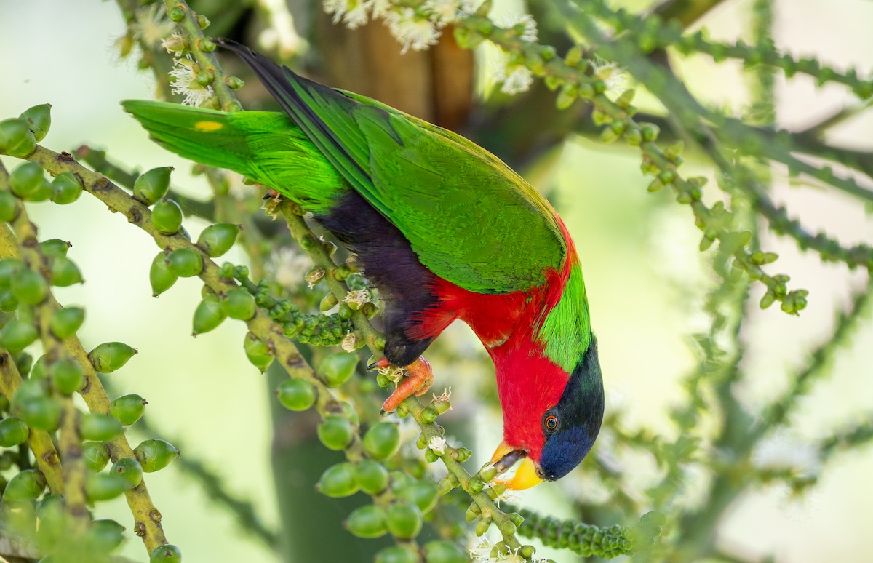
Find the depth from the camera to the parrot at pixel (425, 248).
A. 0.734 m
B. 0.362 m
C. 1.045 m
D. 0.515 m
B.
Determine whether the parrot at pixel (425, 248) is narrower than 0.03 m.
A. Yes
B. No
B.
